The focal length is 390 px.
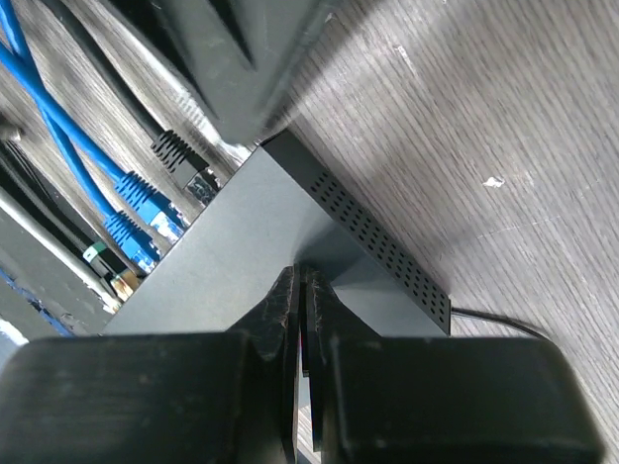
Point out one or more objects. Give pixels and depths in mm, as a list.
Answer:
- black plug [183,156]: 162 mm

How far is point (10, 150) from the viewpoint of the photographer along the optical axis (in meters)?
0.206

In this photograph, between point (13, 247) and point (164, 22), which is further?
point (13, 247)

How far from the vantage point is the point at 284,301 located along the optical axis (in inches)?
4.10

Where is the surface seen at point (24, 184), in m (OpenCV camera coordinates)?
(-0.160, -0.027, 0.216)

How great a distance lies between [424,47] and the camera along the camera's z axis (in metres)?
0.123

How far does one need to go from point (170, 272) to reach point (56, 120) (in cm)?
8.3

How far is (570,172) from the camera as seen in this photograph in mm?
126

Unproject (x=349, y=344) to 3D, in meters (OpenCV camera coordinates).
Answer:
(0.004, 0.010, 0.035)

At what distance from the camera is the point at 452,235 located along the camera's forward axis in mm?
151

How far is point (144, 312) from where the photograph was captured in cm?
17.7

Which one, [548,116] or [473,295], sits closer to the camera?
[548,116]

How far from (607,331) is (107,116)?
22.9 cm

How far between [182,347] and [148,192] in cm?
15.5

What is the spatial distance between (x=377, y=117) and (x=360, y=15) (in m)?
0.033

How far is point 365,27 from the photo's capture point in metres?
0.125

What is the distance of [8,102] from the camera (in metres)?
0.190

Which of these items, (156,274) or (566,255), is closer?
(566,255)
